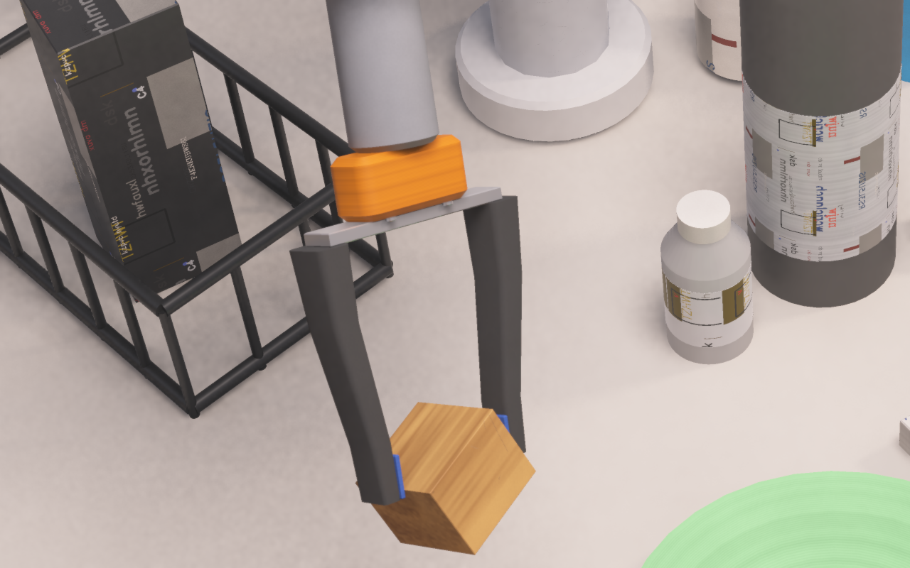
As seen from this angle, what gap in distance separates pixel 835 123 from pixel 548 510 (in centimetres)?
26.7

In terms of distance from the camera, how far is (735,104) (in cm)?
151.9

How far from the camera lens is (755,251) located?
1397mm

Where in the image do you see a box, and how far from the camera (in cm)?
(136,133), 137.2 cm

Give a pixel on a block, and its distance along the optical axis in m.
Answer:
[453,477], 1.031 m

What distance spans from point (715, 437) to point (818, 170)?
162mm

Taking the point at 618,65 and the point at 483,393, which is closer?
the point at 483,393

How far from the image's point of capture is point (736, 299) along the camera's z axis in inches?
52.70

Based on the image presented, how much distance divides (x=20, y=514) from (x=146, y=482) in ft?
0.24

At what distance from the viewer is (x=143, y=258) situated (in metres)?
1.44

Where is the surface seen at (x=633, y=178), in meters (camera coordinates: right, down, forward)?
(0.112, -0.067, 1.484)

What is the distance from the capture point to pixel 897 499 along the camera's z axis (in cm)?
126.6

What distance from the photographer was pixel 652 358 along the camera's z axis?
1.38 m

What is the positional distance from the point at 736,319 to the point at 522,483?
327mm

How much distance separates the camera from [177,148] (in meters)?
1.39

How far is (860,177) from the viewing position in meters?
1.32

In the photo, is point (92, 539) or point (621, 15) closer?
point (92, 539)

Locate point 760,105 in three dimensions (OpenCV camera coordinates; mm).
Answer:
(169, -99, 1299)

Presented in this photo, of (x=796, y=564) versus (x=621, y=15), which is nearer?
(x=796, y=564)
